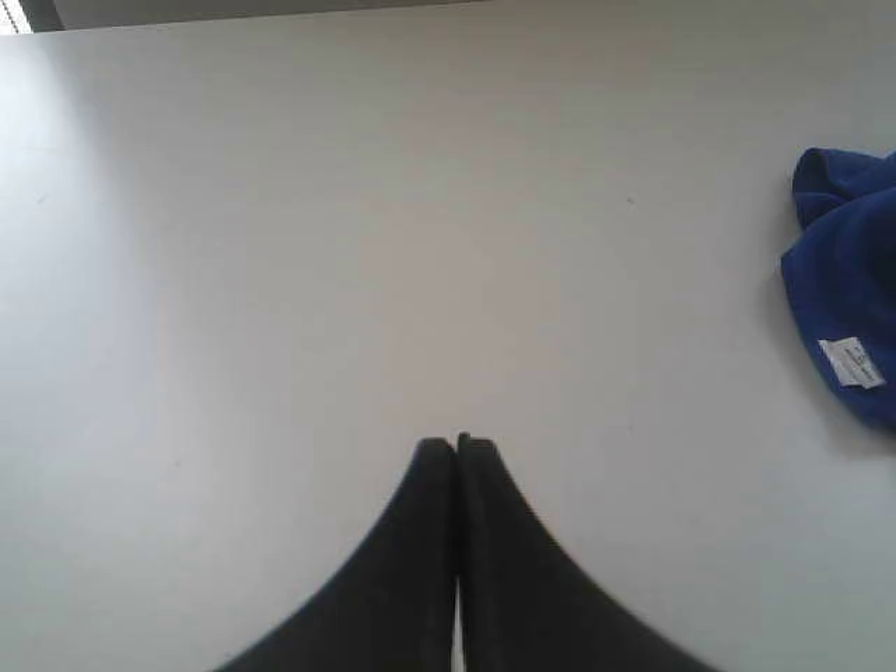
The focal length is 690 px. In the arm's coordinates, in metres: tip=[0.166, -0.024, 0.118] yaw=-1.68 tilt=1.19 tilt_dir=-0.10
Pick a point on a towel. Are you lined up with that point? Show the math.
Towel: pixel (849, 301)
Where the gripper would land, going straight down: below the picture
Error right in the picture: about 0.177 m
Error up in the picture: about 0.165 m
Picture right, in the arm's axes = (cos(yaw), sin(yaw)) = (cos(-1.68), sin(-1.68)) = (-0.109, -0.994)
Picture up, in the arm's axes = (-sin(yaw), cos(yaw)) = (0.994, -0.109)
Move = error right * picture right + error up * picture up = 0.177 * (-0.109, -0.994) + 0.165 * (0.994, -0.109) = (0.145, -0.194) m
Goal = tip + move = (0.166, -0.024) + (0.145, -0.194) = (0.311, -0.218) m
Distance to move = sqrt(0.145^2 + (-0.194)^2) = 0.242 m
Lined up (within 0.02 m)? 0.242 >= 0.02, so no
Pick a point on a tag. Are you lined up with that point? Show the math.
Tag: pixel (851, 361)
Where the gripper would land, going straight down: below the picture
Error right in the picture: about 0.167 m
Error up in the picture: about 0.134 m
Picture right, in the arm's axes = (cos(yaw), sin(yaw)) = (cos(-1.68), sin(-1.68)) = (-0.109, -0.994)
Picture up, in the arm's axes = (-sin(yaw), cos(yaw)) = (0.994, -0.109)
Move = error right * picture right + error up * picture up = 0.167 * (-0.109, -0.994) + 0.134 * (0.994, -0.109) = (0.115, -0.181) m
Goal = tip + move = (0.166, -0.024) + (0.115, -0.181) = (0.281, -0.205) m
Distance to move = sqrt(0.115^2 + (-0.181)^2) = 0.214 m
Lined up (within 0.02 m)? 0.214 >= 0.02, so no
